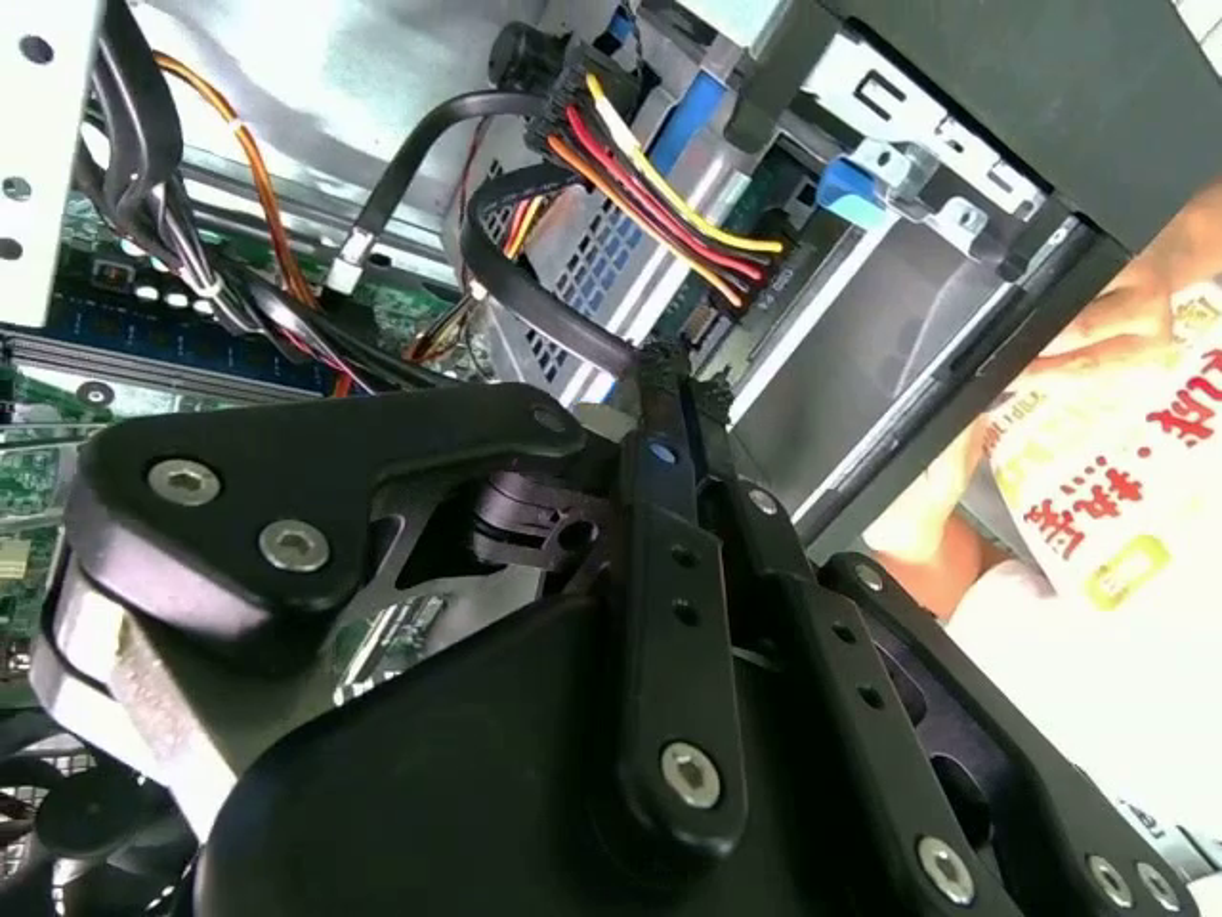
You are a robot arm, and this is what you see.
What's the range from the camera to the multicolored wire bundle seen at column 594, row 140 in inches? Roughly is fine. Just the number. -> 6
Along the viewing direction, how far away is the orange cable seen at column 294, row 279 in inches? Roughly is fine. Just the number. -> 10
